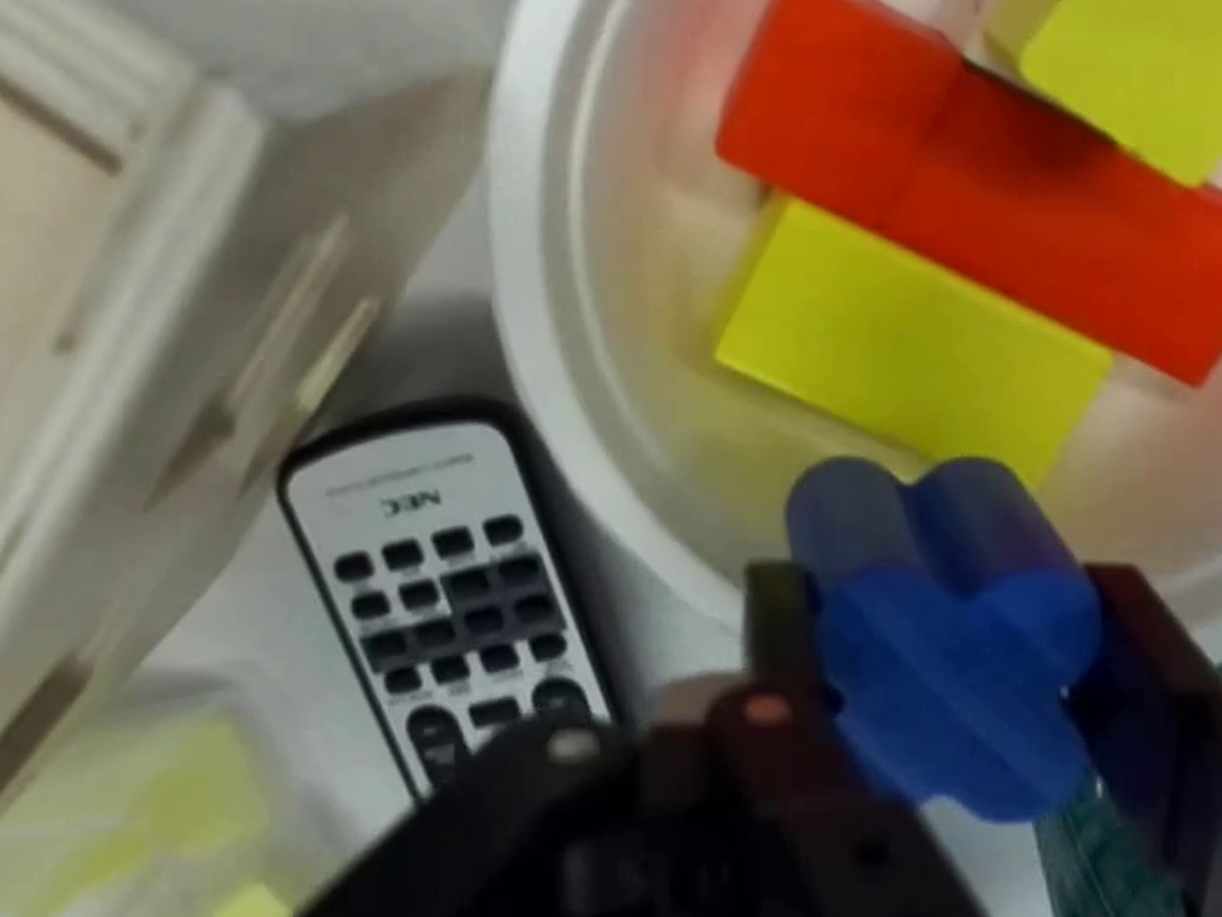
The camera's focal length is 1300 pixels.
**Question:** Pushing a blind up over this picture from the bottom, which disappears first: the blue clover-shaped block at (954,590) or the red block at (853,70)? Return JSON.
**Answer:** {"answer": "the blue clover-shaped block"}

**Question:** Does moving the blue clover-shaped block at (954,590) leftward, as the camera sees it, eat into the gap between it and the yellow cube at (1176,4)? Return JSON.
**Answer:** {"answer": "no"}

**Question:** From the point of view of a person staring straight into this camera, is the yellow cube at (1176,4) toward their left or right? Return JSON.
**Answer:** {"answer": "left"}

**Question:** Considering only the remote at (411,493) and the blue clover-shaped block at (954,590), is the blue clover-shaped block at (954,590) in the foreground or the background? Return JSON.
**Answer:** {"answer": "the foreground"}

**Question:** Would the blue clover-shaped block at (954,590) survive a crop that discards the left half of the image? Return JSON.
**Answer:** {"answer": "yes"}

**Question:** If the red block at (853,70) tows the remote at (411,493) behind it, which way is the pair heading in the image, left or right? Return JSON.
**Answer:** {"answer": "right"}

